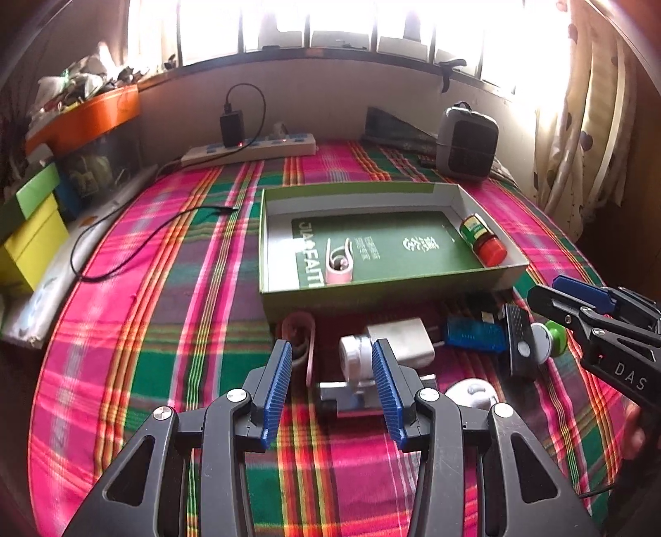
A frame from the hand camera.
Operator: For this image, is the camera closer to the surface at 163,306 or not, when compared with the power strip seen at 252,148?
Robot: yes
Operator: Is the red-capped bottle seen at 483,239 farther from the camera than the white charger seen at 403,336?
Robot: yes
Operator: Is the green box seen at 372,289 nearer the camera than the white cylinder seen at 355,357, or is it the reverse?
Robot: the white cylinder
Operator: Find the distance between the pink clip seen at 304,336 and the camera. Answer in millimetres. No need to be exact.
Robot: approx. 164 mm
